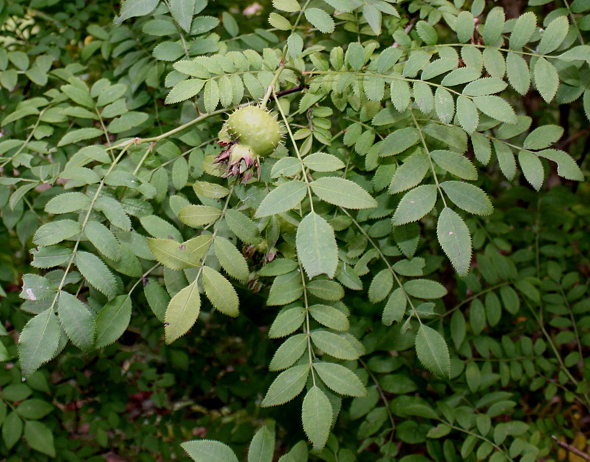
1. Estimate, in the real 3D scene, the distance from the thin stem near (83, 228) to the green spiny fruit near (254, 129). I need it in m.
0.078 m
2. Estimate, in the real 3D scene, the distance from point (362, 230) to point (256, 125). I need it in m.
0.076 m
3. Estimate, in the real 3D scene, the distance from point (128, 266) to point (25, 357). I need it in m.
0.051 m
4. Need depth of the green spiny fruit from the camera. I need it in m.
0.249 m
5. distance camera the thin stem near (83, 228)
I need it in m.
0.256 m
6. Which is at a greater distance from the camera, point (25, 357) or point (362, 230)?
point (362, 230)
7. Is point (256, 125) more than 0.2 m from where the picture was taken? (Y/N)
Y
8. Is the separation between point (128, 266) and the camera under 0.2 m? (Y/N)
N
